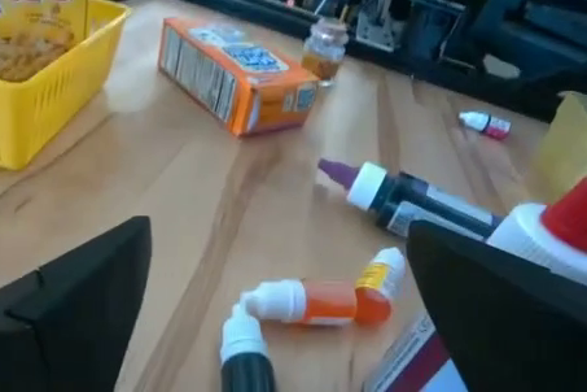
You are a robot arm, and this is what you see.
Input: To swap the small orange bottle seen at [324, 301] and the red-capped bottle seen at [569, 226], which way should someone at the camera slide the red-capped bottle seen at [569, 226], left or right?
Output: Left
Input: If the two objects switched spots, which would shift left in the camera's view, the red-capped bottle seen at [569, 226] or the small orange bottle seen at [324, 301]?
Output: The red-capped bottle
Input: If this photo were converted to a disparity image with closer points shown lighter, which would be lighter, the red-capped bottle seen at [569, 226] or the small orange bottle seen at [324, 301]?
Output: The red-capped bottle
